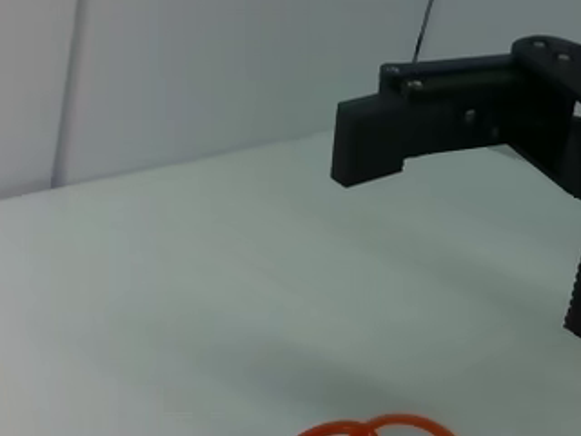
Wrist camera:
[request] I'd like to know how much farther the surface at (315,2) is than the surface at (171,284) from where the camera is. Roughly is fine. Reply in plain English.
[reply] Just about 21 cm.
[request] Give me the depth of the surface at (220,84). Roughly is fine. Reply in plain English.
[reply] Its depth is about 65 cm.
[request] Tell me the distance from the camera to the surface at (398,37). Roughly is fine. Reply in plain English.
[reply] The surface at (398,37) sits about 81 cm away.
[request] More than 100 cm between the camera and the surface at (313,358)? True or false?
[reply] false
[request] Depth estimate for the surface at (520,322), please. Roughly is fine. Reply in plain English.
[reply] About 54 cm.
